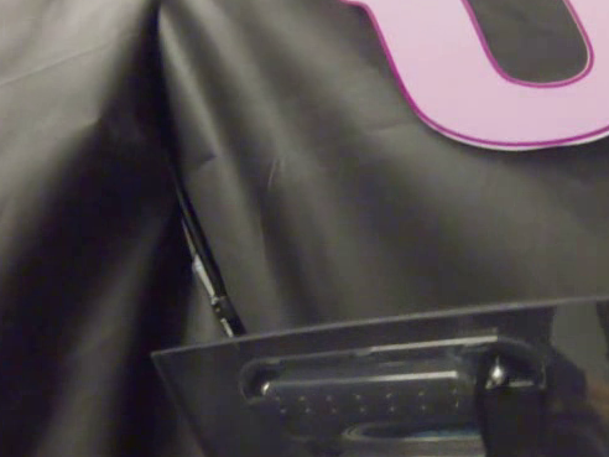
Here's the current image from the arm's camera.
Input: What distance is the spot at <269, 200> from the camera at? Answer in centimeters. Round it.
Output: 45 centimeters.
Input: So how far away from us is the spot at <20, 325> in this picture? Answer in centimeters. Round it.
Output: 28 centimeters.
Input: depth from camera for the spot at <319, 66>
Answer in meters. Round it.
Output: 0.40 meters.
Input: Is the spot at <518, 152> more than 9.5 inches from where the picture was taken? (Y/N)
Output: Y.
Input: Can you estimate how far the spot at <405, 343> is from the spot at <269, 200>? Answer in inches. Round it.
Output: 11 inches.
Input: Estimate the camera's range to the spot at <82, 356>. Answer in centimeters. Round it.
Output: 32 centimeters.
